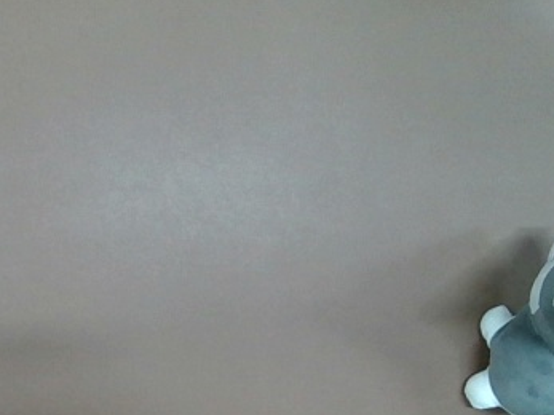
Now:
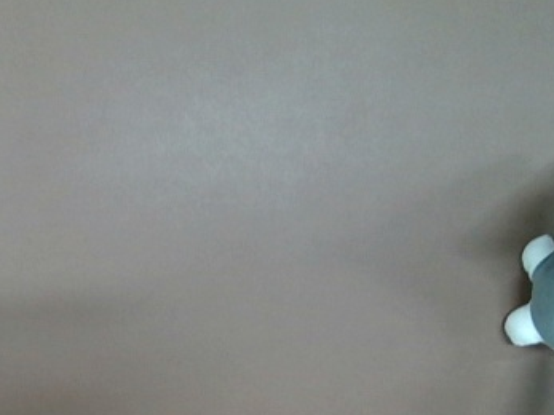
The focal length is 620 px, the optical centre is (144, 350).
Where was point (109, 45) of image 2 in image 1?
[96, 107]
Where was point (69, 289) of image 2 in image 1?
[46, 341]
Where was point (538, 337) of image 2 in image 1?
[496, 401]
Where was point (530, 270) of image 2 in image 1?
[488, 338]
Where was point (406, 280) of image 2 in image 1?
[373, 343]
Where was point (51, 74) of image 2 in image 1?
[39, 131]
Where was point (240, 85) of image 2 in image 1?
[220, 152]
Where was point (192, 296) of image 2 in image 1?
[167, 351]
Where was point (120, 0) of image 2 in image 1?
[109, 66]
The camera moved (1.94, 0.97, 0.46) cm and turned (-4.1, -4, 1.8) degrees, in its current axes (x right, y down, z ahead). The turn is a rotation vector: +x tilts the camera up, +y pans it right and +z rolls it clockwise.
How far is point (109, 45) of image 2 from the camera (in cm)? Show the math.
In image 1: (96, 107)
Lens distortion: small
Without the rotation = (96, 107) rotated by (4.1, 4, -1.8) degrees = (130, 56)
Shift in x = 130 - 109 = 21 px
Pixels from centre = 130 - 144 = -14 px
Depth = (focal length · move right - pixels from centre · move ahead) / shift = (620 · 1.94 - (-14) · 0.46) / 21 = (1202.8 - (-6.44)) / 21 = 1209.24 / 21 = 57.6 cm
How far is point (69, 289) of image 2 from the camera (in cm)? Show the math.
In image 1: (46, 341)
Lens distortion: small
Without the rotation = (46, 341) rotated by (4.1, 4, -1.8) degrees = (89, 299)
Shift in x = 89 - 69 = 20 px
Pixels from centre = 89 - 144 = -55 px
Depth = (focal length · move right - pixels from centre · move ahead) / shift = (620 · 1.94 - (-55) · 0.46) / 20 = (1202.8 - (-25.3)) / 20 = 1228.1 / 20 = 61.4 cm
